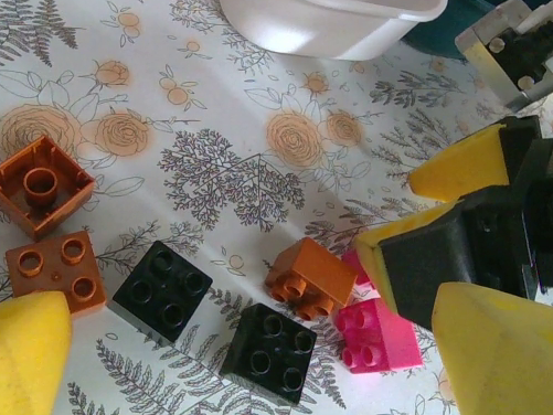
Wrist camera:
true distance the orange lego located at [309, 278] to the brown block located at [56, 264]:
10.8 centimeters
width across the orange lego located at [309, 278]:
4.0 centimeters
